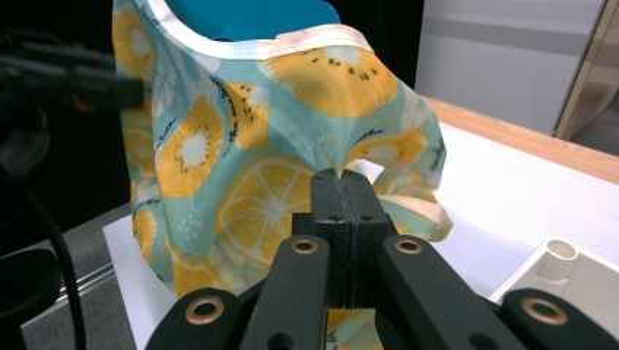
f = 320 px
Which object has the greater depth, the point at (495,220) or the point at (564,47)? Answer in JSON.
=> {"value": "point at (564,47)"}
what's the gap in depth from the point at (244,60) to the point at (94,308)
(Unit: m) Answer in JSON.
=> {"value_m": 0.962}
Is the point at (591,63) nearer to the camera than the point at (54,289), or the other way round? Answer in JSON.
=> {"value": "point at (54,289)"}
Please give distance of the point at (94,308) from the point at (564,47). (Unit: m) Answer in JSON.
=> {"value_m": 1.921}
